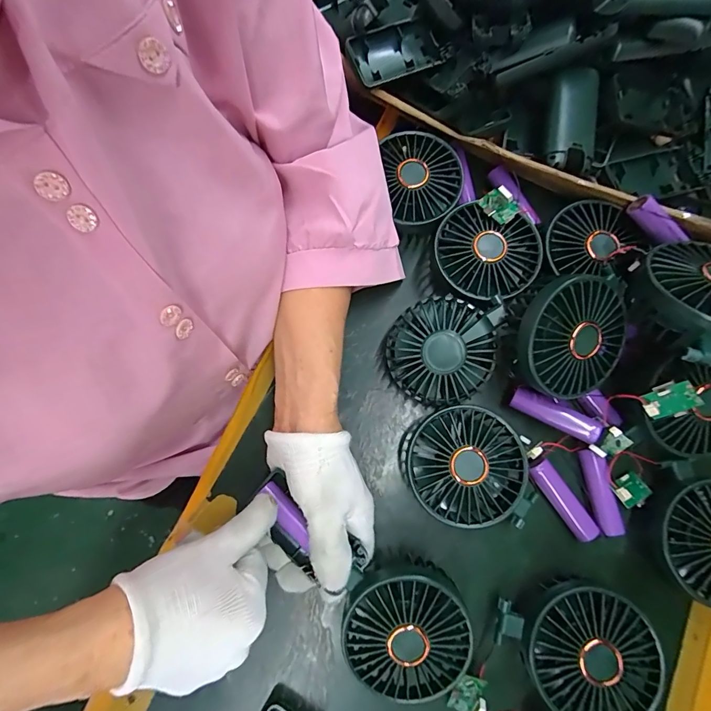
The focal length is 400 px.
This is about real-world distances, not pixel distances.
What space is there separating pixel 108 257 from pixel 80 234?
0.015 m

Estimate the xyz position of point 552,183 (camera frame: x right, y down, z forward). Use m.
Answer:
(0.168, -0.147, 0.341)

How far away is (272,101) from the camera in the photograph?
0.247 meters

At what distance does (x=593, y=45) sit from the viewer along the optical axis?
32.0 centimetres

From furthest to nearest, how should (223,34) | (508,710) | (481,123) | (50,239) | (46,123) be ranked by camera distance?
(481,123)
(508,710)
(223,34)
(50,239)
(46,123)

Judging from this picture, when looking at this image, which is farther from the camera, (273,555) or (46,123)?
(273,555)

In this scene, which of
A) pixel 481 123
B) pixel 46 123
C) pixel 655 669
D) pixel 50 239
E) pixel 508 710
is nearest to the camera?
pixel 46 123

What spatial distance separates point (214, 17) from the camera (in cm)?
20.4

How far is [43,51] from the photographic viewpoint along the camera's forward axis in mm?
147

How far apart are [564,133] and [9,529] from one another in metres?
1.342

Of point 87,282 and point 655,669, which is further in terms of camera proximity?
point 655,669

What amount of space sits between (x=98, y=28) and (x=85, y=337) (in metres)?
0.137

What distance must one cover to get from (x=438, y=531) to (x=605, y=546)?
0.134m

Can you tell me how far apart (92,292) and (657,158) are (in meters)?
0.457

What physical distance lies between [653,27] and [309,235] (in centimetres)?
32.7

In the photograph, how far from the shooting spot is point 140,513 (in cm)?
98.2

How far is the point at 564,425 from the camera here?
308 millimetres

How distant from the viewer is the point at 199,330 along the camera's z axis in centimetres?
25.1

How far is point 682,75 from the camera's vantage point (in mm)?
364

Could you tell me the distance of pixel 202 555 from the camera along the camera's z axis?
0.806ft

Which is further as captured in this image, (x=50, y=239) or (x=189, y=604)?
(x=189, y=604)

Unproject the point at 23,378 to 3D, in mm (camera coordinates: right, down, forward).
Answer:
(-165, 12, 199)

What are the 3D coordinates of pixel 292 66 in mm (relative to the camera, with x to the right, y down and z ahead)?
(-38, -172, 238)
